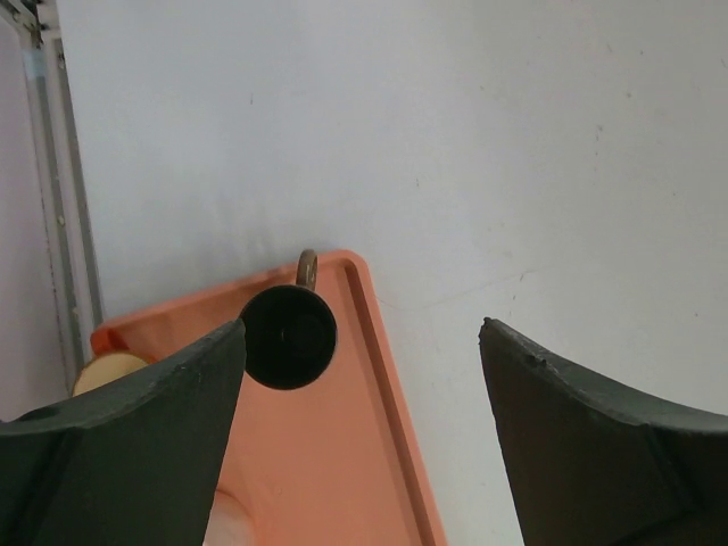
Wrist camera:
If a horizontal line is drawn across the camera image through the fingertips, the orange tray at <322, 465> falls below it.
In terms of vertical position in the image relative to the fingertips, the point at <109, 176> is further up.
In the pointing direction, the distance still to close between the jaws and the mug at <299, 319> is 4.5 inches.
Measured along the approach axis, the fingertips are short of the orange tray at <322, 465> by 1.1 inches.
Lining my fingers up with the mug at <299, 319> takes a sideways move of 2.0 inches left.
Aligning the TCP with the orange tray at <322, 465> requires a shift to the left.
